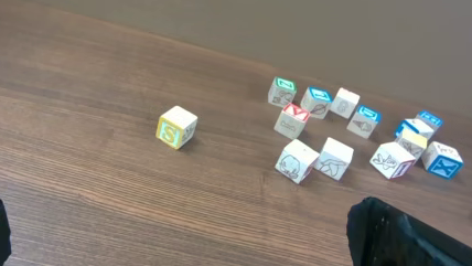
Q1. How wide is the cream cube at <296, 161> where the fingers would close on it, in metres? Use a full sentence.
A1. A gripper closing on the cream cube at <296, 161> needs an opening of about 0.032 m.

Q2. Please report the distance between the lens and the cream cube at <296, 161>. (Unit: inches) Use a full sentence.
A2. The estimated depth of the cream cube at <296, 161> from the camera is 14.6 in.

